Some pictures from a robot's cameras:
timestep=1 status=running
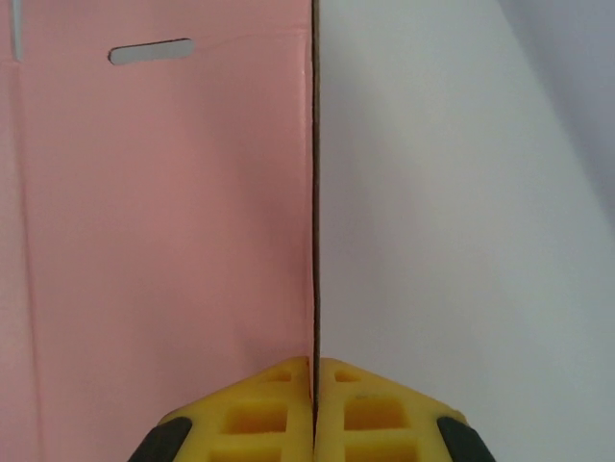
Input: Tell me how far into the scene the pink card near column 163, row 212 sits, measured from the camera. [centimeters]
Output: 15.0 cm
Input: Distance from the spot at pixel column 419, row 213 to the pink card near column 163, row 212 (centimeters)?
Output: 17.5 cm
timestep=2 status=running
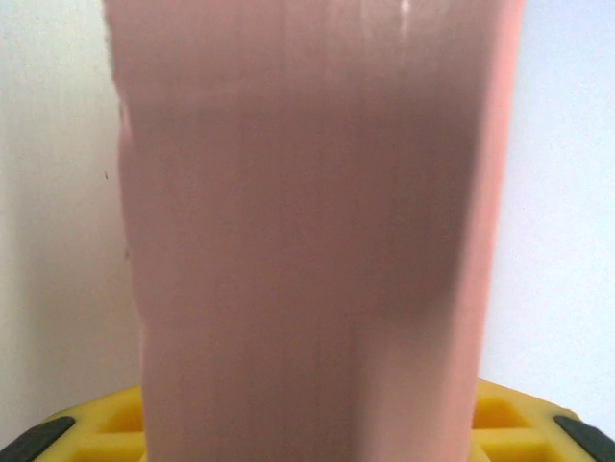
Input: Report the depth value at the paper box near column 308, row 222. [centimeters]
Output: 5.1 cm
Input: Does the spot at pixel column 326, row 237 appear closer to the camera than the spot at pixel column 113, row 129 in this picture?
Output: Yes
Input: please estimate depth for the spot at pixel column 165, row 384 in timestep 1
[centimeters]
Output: 14.7 cm
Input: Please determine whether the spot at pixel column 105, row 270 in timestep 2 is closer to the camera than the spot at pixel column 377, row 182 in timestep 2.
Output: No
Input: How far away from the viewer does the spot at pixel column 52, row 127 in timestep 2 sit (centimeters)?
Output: 8.9 cm
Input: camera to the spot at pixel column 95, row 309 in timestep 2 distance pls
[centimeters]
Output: 10.3 cm
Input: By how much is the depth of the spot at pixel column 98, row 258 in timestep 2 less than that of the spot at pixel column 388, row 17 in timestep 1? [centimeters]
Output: 18.6 cm
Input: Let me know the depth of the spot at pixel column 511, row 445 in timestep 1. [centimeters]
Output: 25.9 cm
